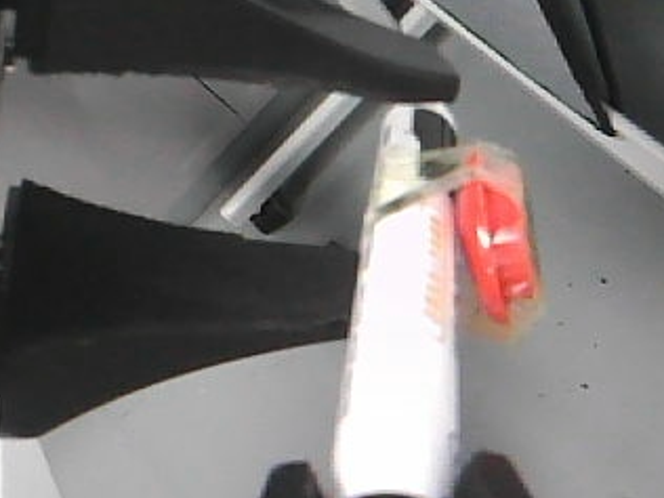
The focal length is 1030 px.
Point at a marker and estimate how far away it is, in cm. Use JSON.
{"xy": [393, 461], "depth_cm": 10.8}
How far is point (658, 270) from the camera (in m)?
1.08
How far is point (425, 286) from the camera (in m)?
0.14
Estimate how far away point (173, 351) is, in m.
0.17
